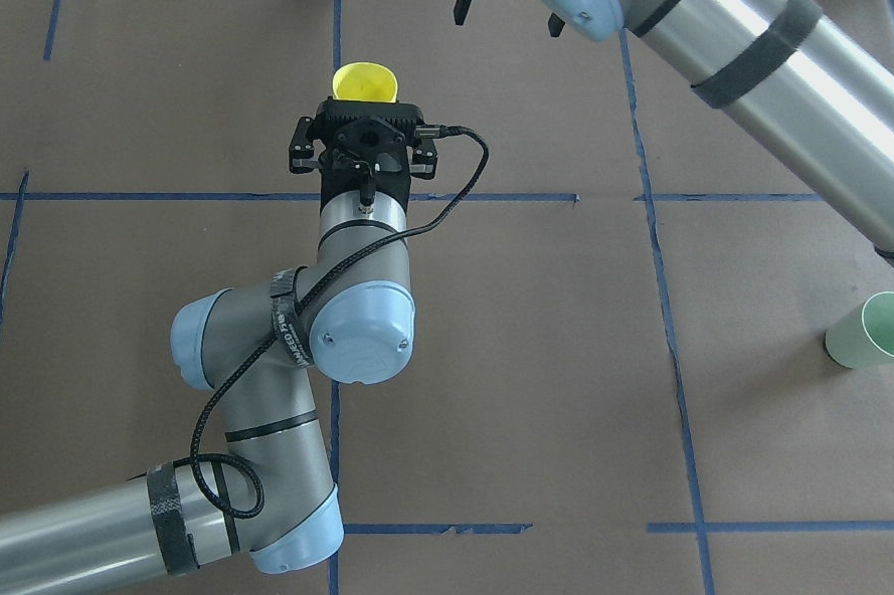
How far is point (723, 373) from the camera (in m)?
0.82
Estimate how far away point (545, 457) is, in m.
0.79
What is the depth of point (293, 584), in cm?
73.7
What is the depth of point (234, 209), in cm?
89.1
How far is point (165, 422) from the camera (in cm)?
79.4
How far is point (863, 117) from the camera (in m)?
0.41
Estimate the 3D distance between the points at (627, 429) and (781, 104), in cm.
46.9
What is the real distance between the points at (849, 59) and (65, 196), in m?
0.81
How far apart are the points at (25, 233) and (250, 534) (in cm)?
54.4
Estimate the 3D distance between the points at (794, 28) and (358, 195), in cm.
30.9
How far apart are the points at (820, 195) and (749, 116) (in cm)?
7.4
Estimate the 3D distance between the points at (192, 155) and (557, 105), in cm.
49.0
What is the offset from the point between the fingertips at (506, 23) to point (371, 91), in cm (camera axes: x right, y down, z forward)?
-12.4, 5.1, 4.5
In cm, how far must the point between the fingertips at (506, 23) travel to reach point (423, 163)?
14.9
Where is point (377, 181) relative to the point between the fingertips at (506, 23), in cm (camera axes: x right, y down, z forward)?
-12.2, 15.7, -7.3
